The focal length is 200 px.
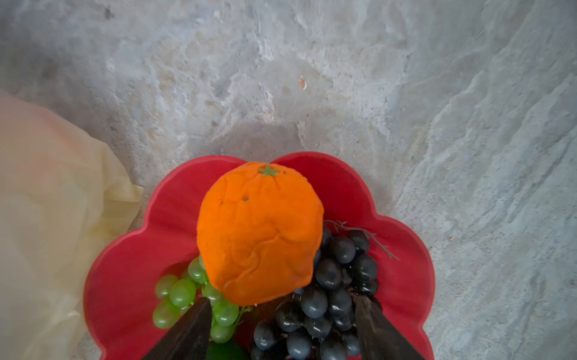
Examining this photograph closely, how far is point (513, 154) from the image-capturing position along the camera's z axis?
0.198m

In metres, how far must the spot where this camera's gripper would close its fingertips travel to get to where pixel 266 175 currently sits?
0.057

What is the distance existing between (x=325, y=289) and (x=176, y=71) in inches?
8.18

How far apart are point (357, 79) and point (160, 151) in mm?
191

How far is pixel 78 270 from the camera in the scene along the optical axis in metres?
0.138

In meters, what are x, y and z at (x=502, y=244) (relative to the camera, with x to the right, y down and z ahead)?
(0.222, 0.051, 0.202)

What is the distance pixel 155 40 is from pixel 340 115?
177 millimetres

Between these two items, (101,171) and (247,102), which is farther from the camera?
(247,102)

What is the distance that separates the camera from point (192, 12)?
179 millimetres

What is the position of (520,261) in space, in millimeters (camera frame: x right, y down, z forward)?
(243, 68, 204)

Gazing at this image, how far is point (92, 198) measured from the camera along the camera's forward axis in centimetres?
14.1

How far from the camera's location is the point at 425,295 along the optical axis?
14.9cm

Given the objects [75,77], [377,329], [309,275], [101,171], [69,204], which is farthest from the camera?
[75,77]

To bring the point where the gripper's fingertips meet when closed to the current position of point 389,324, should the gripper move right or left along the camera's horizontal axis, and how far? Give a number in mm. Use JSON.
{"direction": "right", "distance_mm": 39}

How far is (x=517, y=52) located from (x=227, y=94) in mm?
277

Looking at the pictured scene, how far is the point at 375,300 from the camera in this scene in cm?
15.7

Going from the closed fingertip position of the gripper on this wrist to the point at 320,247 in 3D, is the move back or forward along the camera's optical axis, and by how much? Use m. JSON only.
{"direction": "forward", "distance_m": 0.056}

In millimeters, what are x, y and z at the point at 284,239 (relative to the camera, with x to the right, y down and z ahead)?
(2, 22, 92)

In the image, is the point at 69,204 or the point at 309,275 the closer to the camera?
the point at 309,275

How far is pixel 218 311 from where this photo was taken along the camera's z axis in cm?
15.3

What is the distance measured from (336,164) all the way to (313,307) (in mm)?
89

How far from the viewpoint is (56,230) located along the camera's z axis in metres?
0.122

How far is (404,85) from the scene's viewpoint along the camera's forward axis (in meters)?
0.190

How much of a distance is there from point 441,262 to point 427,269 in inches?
2.97

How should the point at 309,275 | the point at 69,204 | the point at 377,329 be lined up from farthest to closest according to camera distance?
1. the point at 69,204
2. the point at 309,275
3. the point at 377,329

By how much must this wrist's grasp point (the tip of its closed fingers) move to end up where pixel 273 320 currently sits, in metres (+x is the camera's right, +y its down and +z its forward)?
(-0.006, 0.046, 0.064)

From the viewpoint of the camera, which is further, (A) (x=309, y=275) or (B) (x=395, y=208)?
(B) (x=395, y=208)
